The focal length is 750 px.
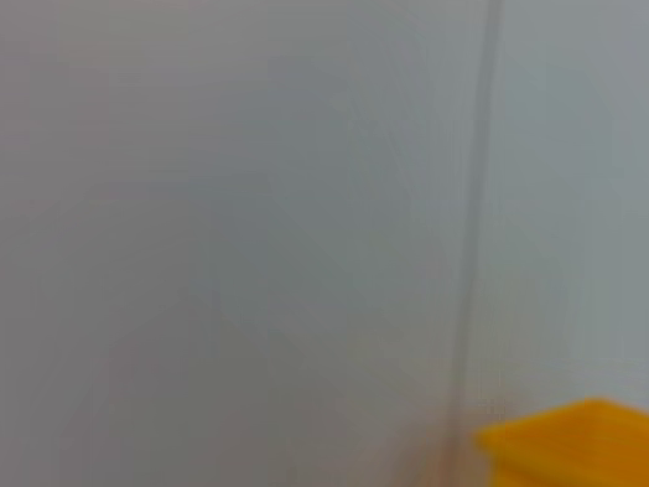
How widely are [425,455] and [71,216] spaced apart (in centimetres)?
28.5

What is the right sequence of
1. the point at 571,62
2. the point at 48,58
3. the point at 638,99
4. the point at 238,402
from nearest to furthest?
the point at 48,58, the point at 238,402, the point at 571,62, the point at 638,99

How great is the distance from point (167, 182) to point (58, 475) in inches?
5.02

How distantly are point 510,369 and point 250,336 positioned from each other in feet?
0.80

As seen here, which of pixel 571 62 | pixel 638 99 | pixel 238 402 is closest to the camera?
pixel 238 402

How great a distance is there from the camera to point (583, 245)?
59.4cm

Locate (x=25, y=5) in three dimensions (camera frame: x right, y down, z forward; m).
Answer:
(-0.107, -0.085, 0.276)

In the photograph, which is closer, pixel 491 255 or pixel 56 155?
pixel 56 155

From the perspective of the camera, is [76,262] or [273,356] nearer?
[76,262]

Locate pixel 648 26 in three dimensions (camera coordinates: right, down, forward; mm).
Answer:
(266, -178, 625)

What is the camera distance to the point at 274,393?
1.256 feet

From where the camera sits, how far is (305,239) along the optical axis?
0.38m

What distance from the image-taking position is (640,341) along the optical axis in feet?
2.32

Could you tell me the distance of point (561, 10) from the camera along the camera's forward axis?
1.715ft

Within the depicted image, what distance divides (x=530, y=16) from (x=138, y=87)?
0.29 m

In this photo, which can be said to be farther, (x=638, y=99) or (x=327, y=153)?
(x=638, y=99)

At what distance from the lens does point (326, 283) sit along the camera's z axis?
39.8 cm

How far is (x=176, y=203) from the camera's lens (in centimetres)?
32.9

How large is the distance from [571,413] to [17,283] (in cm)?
35.7

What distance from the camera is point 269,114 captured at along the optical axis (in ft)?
1.17

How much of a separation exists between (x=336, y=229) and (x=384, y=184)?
43 mm

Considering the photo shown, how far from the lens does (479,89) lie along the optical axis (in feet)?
1.53

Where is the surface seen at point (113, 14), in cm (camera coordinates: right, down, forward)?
(-8.2, -8.9, 29.9)
